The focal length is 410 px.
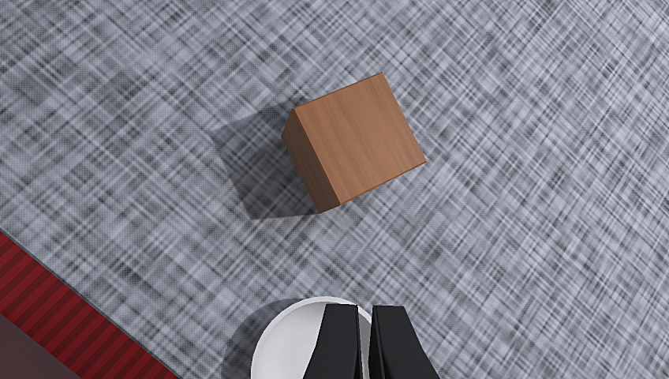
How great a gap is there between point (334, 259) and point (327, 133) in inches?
3.55

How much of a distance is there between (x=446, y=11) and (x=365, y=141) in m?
0.160

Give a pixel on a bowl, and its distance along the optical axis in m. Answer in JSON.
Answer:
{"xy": [299, 339], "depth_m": 0.249}

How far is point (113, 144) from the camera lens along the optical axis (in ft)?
0.801

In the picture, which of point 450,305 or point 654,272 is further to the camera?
point 654,272

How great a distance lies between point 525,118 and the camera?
1.034ft

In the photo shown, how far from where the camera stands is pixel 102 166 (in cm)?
24.1

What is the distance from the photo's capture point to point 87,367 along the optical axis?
2.904ft

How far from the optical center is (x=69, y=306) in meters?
0.893

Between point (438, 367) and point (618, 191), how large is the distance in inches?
8.07

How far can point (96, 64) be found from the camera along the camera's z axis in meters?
0.248

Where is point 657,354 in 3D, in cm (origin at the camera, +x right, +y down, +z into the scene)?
(25.0, 12.7, 31.4)

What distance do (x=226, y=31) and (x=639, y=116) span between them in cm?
34.0

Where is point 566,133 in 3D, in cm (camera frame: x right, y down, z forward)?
(18.5, -4.4, 32.2)

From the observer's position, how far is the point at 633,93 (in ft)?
1.129

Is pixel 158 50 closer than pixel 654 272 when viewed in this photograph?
Yes

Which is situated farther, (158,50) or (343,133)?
(158,50)

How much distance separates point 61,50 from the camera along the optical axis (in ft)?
0.802

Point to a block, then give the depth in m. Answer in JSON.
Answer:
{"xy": [350, 142], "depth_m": 0.218}
